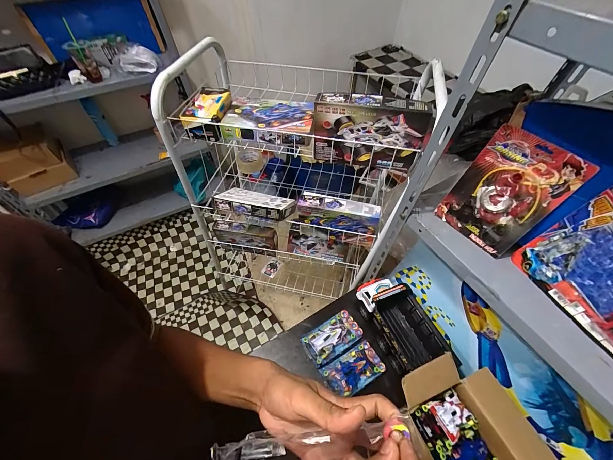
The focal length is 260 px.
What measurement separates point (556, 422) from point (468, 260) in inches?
19.41

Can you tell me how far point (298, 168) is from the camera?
3.543 ft

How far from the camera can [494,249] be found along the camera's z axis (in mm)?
517

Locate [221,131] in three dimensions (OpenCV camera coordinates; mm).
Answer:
(-215, -248, 666)

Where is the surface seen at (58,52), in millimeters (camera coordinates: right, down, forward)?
(-1118, -804, 1194)

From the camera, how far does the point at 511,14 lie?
29.6cm

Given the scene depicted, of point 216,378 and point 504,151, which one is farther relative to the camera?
point 504,151

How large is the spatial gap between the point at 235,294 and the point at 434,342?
109.1 centimetres

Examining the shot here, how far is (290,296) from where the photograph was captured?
1.667m

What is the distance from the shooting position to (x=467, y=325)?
0.769m

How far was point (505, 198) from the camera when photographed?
475 millimetres

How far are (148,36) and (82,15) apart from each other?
0.343m

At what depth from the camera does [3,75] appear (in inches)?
41.63

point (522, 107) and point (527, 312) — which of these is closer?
point (522, 107)

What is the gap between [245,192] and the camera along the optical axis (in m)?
0.923

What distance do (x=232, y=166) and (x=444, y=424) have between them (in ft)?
3.417

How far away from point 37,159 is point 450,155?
214.9 centimetres

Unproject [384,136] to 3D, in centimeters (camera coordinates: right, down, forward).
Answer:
(16.7, -20.0, 56.6)

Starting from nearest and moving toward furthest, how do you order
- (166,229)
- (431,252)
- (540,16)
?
(540,16), (431,252), (166,229)

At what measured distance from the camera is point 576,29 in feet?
0.882

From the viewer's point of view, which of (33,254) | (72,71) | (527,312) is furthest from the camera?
(72,71)

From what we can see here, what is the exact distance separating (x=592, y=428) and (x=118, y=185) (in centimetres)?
266.8

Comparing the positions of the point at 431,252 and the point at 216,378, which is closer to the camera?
the point at 216,378
